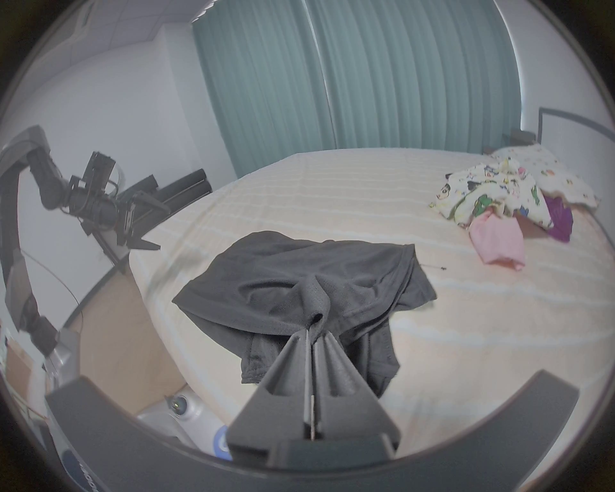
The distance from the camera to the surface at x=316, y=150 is 1618 mm.
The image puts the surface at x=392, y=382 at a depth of 112 mm.
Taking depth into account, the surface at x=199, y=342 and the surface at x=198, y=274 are 153 mm apart.
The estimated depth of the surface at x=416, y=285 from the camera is 161 mm.
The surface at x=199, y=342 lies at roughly 179 mm from the camera.
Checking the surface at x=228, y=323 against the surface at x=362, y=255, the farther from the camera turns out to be the surface at x=362, y=255.
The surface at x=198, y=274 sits 292 mm from the camera.
